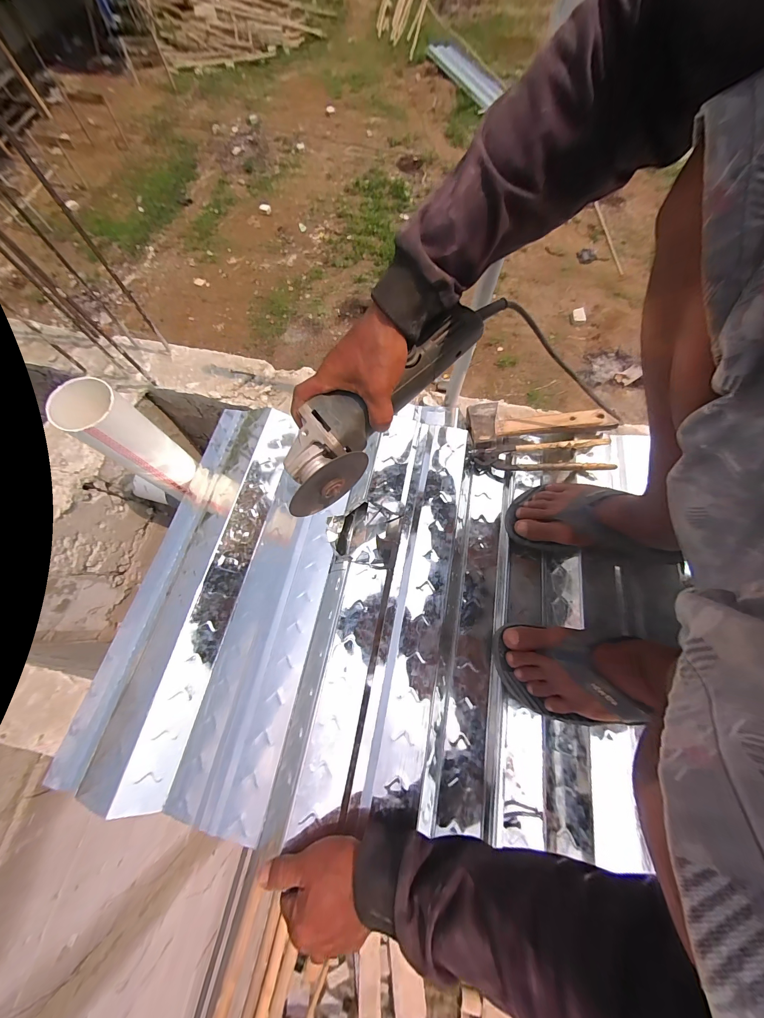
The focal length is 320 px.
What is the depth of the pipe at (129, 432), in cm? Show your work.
Edges: (53, 390), (194, 475)
Real size ≈ 24.3 cm
Size in pixels = sqrt((194 - 53)^2 + (475 - 390)^2) = 165 px
Distance from the camera = focal length * real size / size in pixels = 320 * 24.3 / 165 = 47.1 cm
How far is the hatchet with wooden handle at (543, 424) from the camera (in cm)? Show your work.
Edges: (466, 422), (619, 422)
Real size ≈ 26.9 cm
Size in pixels = 619 - 466 = 153 px
Distance from the camera = focal length * real size / size in pixels = 320 * 26.9 / 153 = 56.3 cm
